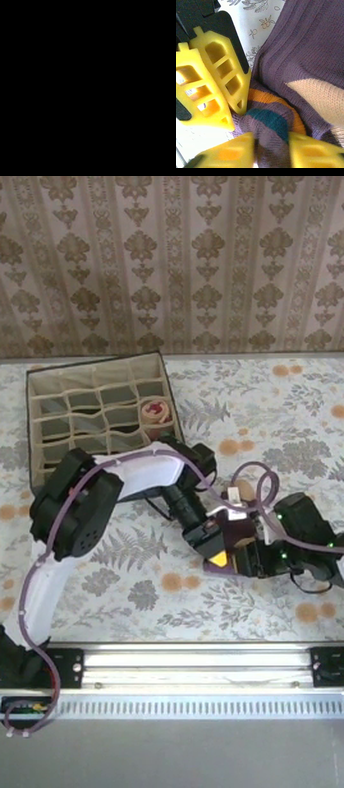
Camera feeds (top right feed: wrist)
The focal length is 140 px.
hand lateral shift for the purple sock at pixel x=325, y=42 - 3.5 cm right
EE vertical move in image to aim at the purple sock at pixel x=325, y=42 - up
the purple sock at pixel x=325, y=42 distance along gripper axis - 2.1 cm
